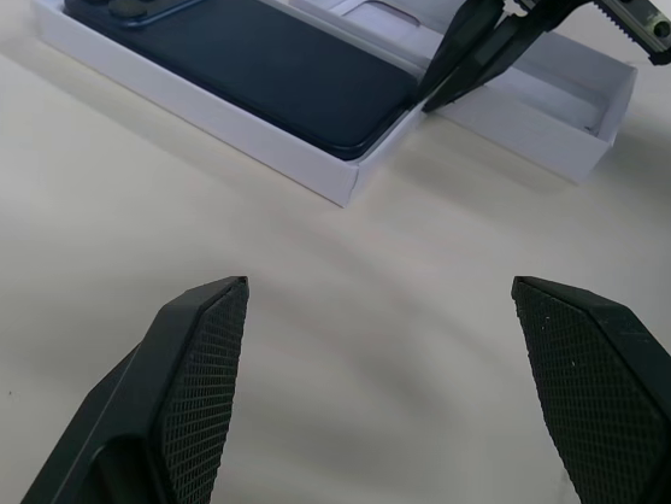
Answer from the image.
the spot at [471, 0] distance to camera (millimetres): 208
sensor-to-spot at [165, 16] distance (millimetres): 220
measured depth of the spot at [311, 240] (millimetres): 178
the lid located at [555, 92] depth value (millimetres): 279
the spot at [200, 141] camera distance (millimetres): 197
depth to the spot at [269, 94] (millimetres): 201
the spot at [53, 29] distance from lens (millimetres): 211
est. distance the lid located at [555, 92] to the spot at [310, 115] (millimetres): 168
